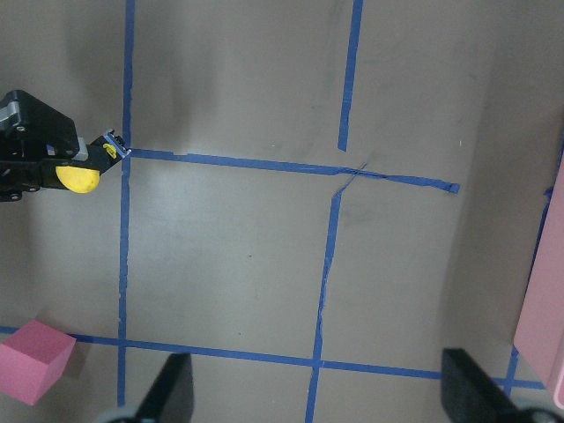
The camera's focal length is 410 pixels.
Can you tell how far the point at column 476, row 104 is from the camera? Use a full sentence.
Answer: The distance from the camera to the point at column 476, row 104 is 0.441 m.
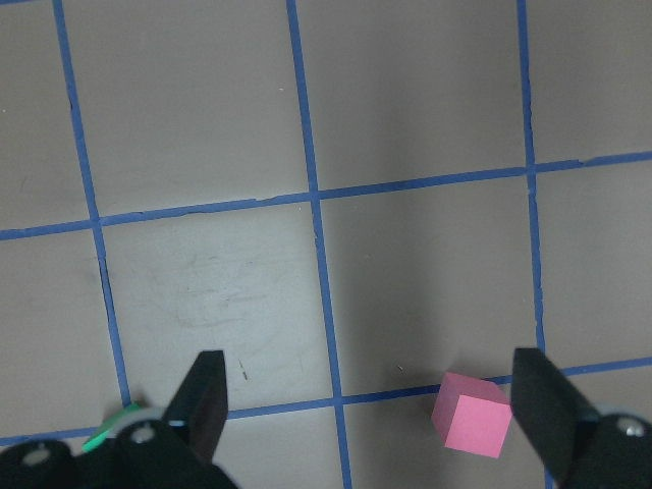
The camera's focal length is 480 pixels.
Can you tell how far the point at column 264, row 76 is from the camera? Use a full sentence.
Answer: The distance from the camera to the point at column 264, row 76 is 0.497 m.
